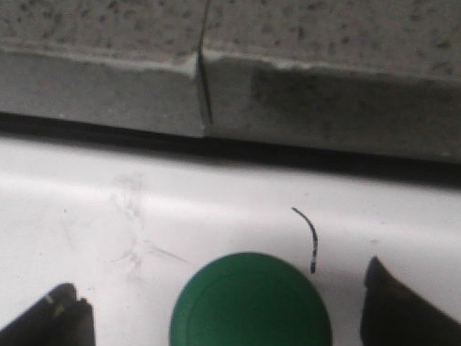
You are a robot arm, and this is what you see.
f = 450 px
1. How far do the fingertips need to slide left or right to match up with the green cap at (x=250, y=337)?
Right 0.2in
